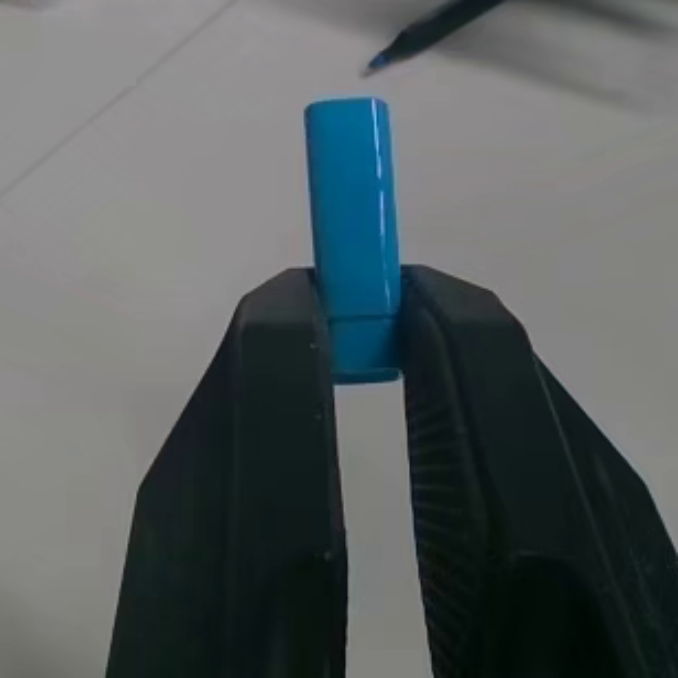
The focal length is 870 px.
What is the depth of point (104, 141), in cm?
32.6
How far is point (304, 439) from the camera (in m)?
0.068
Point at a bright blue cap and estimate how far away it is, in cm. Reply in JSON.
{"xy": [348, 128], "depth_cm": 10.5}
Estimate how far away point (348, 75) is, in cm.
32.8
